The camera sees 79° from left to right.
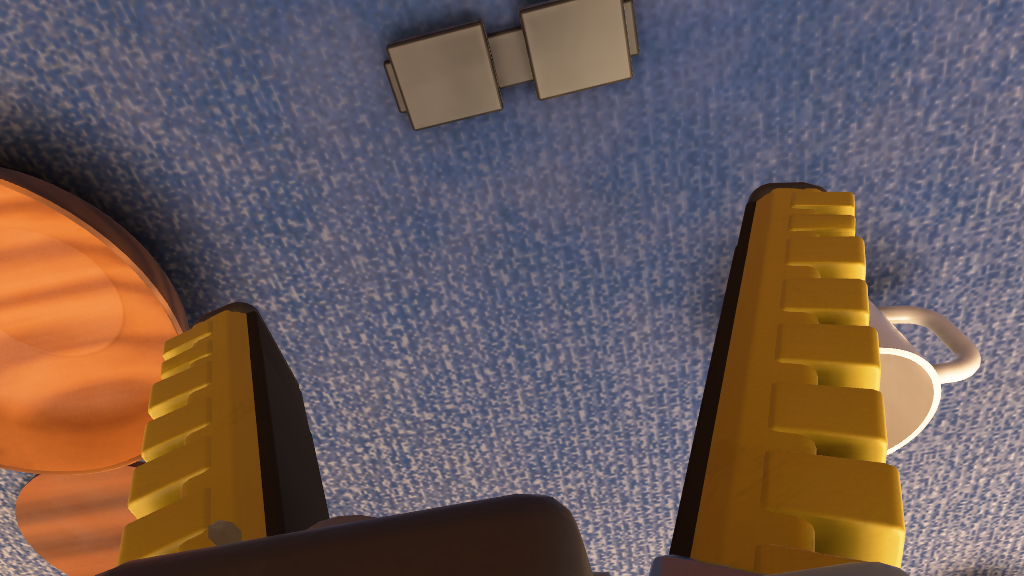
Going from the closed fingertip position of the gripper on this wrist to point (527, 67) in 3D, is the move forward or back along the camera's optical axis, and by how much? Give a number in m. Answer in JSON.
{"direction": "forward", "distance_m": 0.181}

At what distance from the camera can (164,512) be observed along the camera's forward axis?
0.288 feet

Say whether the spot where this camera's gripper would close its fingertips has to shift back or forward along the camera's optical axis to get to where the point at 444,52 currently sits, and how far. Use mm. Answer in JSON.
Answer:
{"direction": "forward", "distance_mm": 168}

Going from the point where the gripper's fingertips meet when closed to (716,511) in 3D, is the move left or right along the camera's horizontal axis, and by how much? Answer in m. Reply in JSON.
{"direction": "right", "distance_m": 0.024}

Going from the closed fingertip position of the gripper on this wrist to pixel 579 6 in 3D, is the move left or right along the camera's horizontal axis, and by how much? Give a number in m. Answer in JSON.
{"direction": "right", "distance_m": 0.034}

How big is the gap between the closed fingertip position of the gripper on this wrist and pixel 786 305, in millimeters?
66

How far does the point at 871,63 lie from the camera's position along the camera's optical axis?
1.083ft

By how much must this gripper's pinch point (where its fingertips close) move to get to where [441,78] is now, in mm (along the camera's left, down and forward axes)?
(34, -109, 175)

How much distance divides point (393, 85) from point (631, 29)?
125 millimetres

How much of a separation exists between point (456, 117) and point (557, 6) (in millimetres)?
74

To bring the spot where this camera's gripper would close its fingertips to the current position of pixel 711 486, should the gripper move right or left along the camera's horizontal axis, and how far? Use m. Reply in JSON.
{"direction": "right", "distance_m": 0.025}

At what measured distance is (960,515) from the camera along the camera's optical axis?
52.9 cm

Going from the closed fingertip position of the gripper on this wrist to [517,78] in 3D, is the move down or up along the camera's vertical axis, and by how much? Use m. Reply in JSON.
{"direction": "up", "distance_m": 0.112}

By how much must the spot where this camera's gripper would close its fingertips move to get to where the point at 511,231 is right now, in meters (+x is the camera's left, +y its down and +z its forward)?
(-0.002, -0.037, 0.239)

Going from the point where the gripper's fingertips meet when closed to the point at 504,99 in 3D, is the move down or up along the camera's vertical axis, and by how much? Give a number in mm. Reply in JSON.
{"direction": "up", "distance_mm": 104}

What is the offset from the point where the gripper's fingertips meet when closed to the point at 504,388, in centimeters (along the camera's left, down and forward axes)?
(0.3, 6.9, 30.7)

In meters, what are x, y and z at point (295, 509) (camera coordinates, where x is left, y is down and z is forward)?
(0.032, 0.033, 0.094)

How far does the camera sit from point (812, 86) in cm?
33.6

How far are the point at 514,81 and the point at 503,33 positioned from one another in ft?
0.079

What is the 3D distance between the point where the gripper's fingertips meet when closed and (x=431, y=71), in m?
0.210
